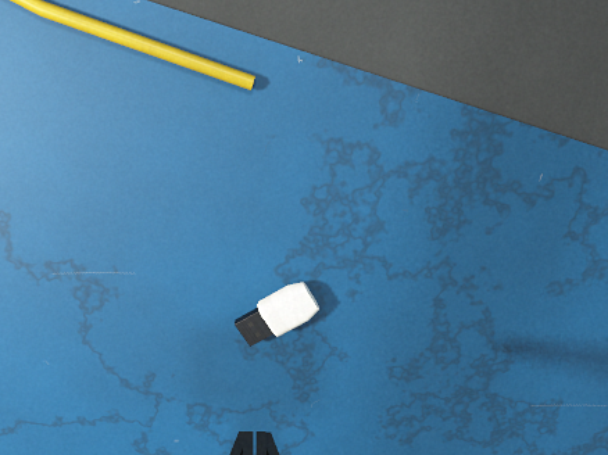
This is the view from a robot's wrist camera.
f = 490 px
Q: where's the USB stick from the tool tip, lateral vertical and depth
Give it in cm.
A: 1cm to the right, 0cm up and 7cm forward
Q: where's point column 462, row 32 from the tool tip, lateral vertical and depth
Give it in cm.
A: 7cm to the right, 11cm up and 8cm forward
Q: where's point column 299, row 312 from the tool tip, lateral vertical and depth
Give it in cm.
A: 2cm to the right, 0cm up and 7cm forward
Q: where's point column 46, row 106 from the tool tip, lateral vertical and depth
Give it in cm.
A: 7cm to the left, 8cm up and 8cm forward
